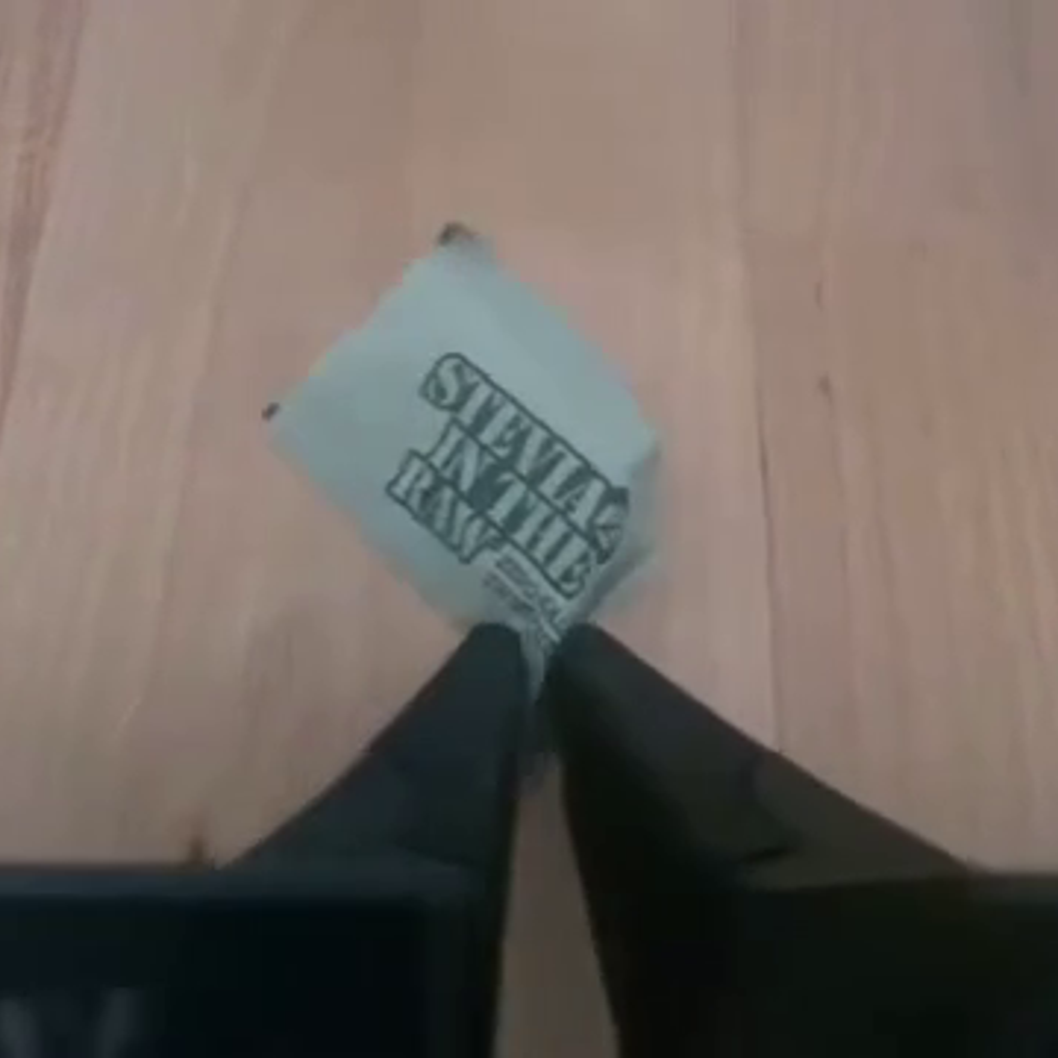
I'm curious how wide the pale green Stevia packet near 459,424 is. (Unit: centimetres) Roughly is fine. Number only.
4
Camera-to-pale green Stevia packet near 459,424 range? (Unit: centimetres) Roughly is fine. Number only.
10
